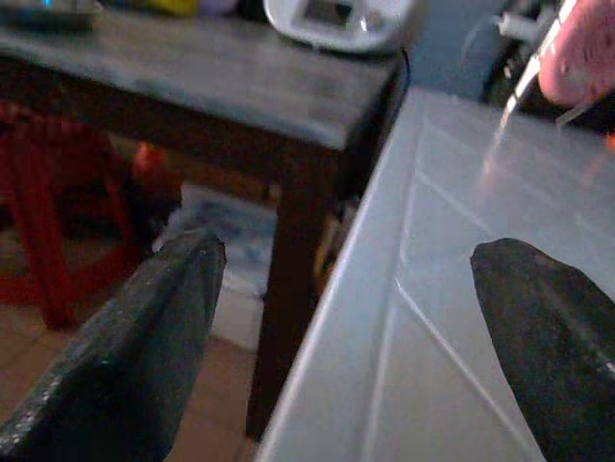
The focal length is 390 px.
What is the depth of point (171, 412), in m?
0.071
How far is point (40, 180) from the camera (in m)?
0.797
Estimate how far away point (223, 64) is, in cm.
50.6
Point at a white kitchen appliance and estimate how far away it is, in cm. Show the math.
Location: (351, 26)
Edge pixels: (274, 26), (411, 26)
Size in the image = 411 - 274 = 137 px
Real size ≈ 25.4 cm
Depth = focal length · real size / size in the image = 390 · 25.4 / 137 = 72.3 cm
